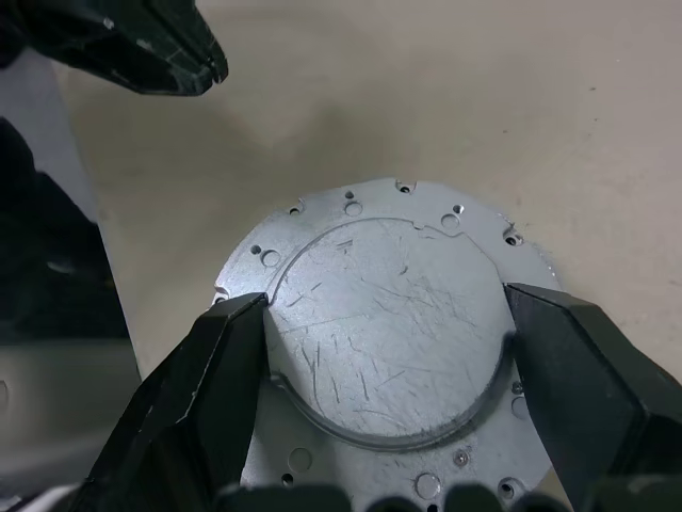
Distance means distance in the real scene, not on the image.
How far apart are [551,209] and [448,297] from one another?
72 millimetres

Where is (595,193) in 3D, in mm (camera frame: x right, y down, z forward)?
(88, -22, 141)

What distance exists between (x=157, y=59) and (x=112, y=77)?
1.5 centimetres

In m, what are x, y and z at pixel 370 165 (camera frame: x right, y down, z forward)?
(0.013, -0.034, 0.157)

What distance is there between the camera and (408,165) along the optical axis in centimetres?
15.6

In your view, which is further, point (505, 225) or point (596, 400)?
point (505, 225)

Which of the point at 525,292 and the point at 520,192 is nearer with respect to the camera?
the point at 525,292

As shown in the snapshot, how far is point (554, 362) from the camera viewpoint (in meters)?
0.076

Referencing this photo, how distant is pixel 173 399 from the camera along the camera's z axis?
0.204 feet

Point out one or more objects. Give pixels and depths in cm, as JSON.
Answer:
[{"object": "round scratched lid", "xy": [388, 321], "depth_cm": 9.3}]

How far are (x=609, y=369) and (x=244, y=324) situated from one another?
6.4 cm

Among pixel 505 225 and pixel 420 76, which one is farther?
pixel 420 76

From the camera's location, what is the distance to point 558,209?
14.1 cm

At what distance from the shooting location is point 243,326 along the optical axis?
0.084 meters

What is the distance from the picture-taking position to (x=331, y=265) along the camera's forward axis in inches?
3.98

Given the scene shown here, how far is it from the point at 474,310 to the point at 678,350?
0.075 m

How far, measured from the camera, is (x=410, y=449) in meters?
0.084

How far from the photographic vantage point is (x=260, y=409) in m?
0.092
